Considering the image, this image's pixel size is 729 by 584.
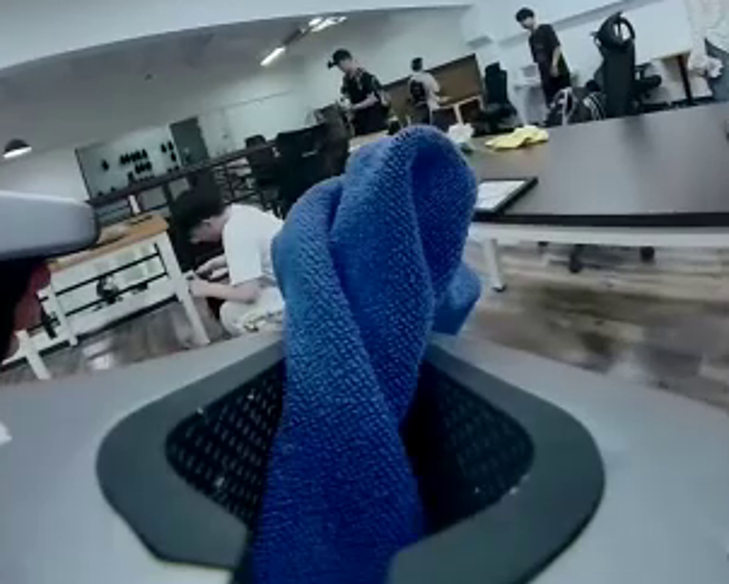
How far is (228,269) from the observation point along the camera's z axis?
163.6cm

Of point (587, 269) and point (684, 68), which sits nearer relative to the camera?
point (587, 269)

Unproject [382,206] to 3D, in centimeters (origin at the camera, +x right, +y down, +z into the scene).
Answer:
(0.4, -1.9, 8.3)

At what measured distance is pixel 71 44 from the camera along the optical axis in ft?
6.134

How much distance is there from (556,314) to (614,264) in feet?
1.500

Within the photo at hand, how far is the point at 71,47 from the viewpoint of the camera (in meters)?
1.877

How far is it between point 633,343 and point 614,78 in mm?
1166

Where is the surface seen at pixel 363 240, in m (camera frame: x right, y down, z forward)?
(0.000, -0.012, 0.084)

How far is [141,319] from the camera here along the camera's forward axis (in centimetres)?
268.6

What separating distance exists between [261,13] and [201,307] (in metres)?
2.660

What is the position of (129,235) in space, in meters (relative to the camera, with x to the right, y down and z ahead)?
(-1.285, -0.230, 1.808)

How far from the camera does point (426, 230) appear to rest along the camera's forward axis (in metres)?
0.093

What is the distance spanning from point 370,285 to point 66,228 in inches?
6.14

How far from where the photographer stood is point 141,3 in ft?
6.647

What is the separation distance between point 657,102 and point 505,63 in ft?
7.221

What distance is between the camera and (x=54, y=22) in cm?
172.8

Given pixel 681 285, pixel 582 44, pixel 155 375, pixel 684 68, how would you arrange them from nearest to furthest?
1. pixel 155 375
2. pixel 681 285
3. pixel 684 68
4. pixel 582 44

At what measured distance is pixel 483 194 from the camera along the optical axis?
777 mm

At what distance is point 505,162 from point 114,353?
2571mm

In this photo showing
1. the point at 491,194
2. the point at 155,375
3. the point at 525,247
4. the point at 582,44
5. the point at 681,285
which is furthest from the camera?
the point at 582,44

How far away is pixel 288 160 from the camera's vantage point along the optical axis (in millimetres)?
1941

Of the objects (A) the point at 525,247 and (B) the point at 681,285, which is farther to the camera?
(A) the point at 525,247
